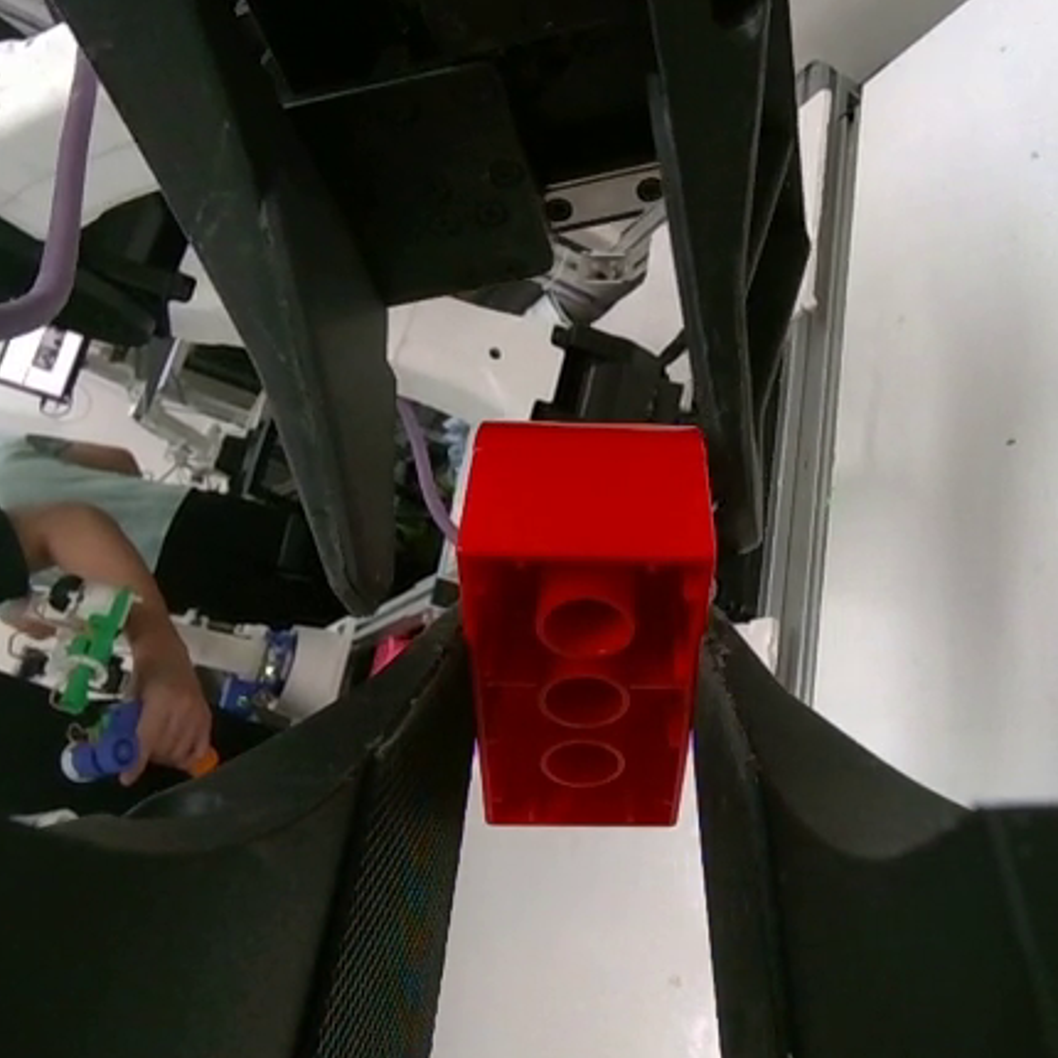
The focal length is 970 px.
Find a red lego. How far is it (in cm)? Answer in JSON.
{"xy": [581, 645], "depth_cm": 12.5}
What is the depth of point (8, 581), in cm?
105.0
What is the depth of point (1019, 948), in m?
0.03
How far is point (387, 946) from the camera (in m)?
0.09
